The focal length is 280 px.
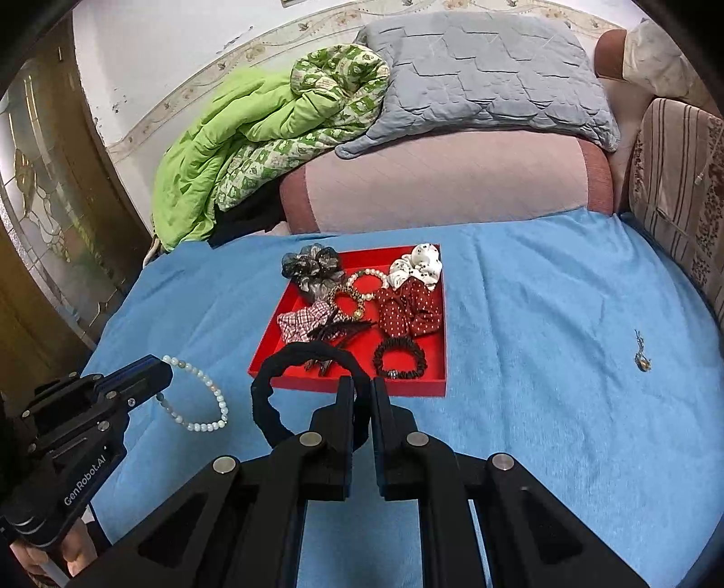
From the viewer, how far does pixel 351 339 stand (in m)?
0.356

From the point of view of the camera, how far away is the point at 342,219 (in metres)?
0.586

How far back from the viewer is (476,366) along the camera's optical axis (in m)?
0.292

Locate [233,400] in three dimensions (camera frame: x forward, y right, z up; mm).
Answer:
(334, -167, -119)

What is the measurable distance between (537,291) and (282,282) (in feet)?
1.406

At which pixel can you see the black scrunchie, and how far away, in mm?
[290,362], 122 mm

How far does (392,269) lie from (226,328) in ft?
0.965

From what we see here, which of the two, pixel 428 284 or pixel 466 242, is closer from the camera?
pixel 428 284

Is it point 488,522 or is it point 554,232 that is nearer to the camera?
point 488,522

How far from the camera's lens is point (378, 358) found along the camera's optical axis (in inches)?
12.08

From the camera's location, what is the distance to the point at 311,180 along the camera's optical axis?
0.559m

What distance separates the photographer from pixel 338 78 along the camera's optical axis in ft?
1.392

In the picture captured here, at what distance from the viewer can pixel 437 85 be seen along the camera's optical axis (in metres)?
0.393

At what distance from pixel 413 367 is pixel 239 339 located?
0.275 metres

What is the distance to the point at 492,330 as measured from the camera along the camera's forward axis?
317mm

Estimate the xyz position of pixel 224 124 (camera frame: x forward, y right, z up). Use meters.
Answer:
(0.506, -0.325, 0.458)

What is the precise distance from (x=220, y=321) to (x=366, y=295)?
270 mm

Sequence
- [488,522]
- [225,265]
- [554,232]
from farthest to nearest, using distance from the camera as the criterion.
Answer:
1. [225,265]
2. [554,232]
3. [488,522]

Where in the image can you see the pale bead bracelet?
(199, 398)
